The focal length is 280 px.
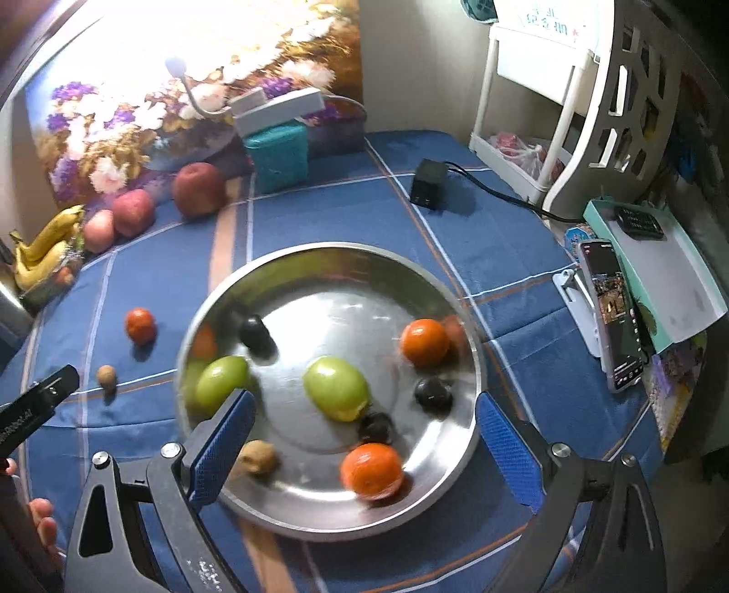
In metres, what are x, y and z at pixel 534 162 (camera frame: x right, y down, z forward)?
(0.327, -0.288, 0.402)

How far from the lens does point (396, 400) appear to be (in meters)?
0.209

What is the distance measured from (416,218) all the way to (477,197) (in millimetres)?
116

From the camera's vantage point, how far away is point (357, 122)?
0.370 metres

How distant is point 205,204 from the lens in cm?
30.4

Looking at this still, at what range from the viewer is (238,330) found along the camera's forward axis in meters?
0.221

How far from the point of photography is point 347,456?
169 mm

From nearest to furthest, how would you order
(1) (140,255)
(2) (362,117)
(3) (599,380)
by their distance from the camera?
(3) (599,380)
(1) (140,255)
(2) (362,117)

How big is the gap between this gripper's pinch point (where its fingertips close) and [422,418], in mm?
94

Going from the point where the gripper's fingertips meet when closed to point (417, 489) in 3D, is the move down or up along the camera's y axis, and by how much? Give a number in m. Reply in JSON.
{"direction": "down", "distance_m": 0.078}

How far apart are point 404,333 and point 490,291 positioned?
0.117m

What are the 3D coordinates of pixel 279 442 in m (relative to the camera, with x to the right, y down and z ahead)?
(-0.063, 0.097, 0.190)

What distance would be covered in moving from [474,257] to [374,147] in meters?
0.279

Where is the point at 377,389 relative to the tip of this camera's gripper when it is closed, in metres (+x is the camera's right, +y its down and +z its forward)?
(0.010, 0.023, 0.085)

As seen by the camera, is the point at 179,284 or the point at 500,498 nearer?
the point at 500,498

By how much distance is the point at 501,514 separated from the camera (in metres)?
0.155

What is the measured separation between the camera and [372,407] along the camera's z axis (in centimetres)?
20.7

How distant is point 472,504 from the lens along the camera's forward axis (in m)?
0.162

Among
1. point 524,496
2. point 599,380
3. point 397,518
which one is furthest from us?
point 599,380

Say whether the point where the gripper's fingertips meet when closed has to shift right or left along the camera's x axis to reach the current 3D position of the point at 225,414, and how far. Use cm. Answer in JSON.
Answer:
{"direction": "left", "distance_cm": 5.0}

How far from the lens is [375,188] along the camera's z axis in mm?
350

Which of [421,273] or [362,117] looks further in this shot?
[362,117]

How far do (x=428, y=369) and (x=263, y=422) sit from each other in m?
0.139

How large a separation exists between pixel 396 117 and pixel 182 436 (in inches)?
23.36

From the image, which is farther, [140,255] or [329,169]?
[329,169]

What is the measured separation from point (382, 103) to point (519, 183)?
29.3 centimetres

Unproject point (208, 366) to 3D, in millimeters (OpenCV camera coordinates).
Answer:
(-119, 41, 189)
